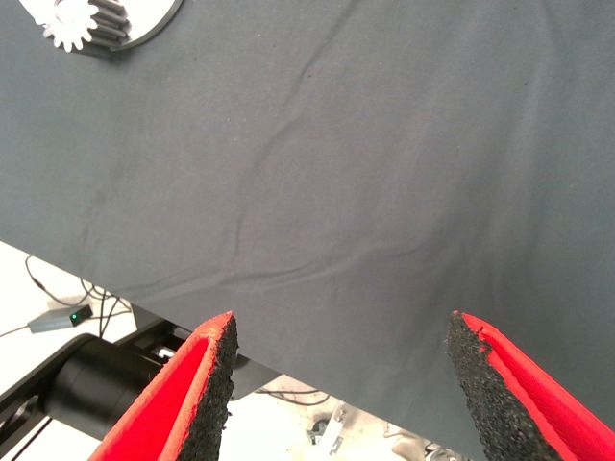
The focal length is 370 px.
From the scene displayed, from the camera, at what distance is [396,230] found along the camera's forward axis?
0.25 meters

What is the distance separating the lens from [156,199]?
0.27m

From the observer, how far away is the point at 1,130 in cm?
27.8

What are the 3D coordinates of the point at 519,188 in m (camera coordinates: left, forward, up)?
(-0.128, 0.226, 0.030)

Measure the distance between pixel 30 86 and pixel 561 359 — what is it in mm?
421

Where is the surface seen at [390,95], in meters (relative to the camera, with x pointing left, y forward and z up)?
(-0.049, 0.224, 0.086)

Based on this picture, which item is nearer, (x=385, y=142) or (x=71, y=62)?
(x=385, y=142)

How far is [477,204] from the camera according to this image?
23.3cm

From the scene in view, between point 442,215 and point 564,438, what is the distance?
185mm

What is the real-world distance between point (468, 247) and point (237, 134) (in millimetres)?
169

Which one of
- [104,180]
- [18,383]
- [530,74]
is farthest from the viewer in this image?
[18,383]

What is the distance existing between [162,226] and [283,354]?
13.4 cm

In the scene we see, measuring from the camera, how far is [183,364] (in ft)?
0.25

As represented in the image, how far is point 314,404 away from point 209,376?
134.4cm

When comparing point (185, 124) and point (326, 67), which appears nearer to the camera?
point (326, 67)

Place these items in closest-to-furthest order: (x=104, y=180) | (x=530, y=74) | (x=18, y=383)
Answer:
(x=530, y=74) → (x=104, y=180) → (x=18, y=383)

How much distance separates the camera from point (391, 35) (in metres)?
0.21

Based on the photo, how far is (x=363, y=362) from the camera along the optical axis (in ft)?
0.91

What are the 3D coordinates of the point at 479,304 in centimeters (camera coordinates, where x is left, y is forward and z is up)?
(-11.4, 25.0, -4.6)

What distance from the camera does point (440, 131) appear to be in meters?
0.23

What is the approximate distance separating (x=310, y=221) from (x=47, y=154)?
0.21m

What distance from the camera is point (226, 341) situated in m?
0.09

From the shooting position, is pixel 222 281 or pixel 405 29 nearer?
pixel 405 29
